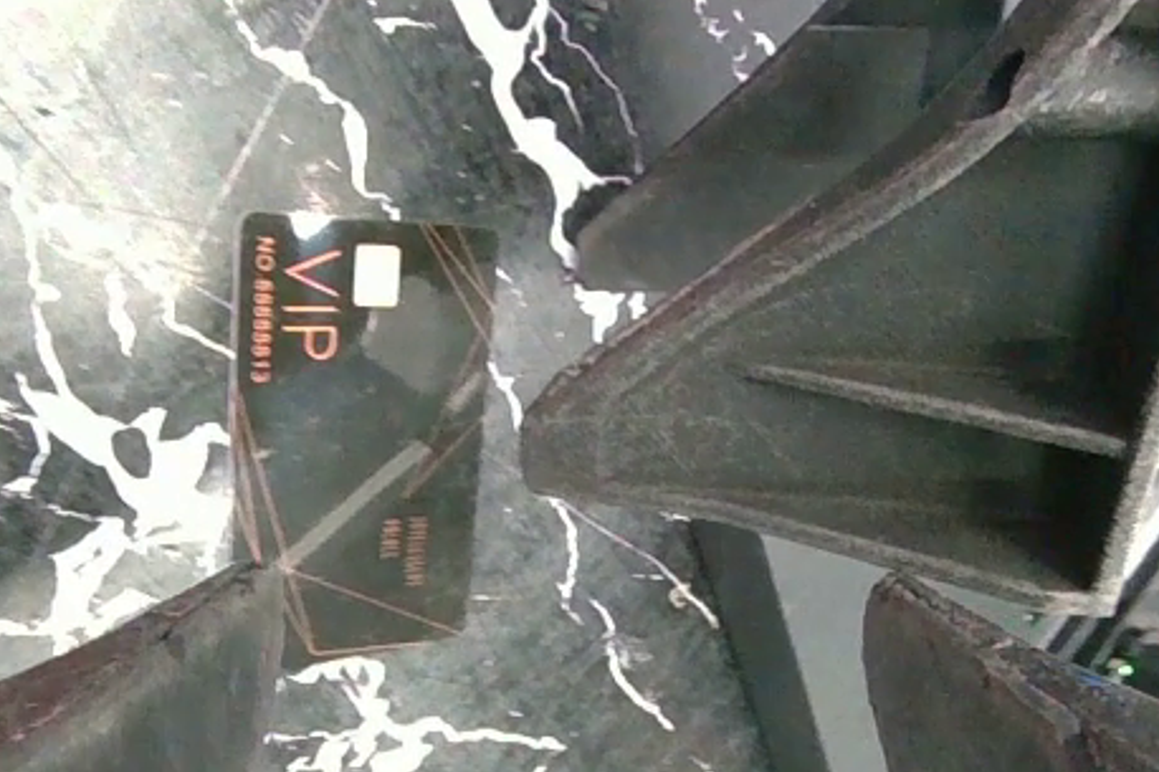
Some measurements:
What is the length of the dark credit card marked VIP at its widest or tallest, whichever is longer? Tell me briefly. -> It's 8.4 centimetres long.
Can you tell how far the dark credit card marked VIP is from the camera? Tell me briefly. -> Its depth is about 19.9 centimetres.
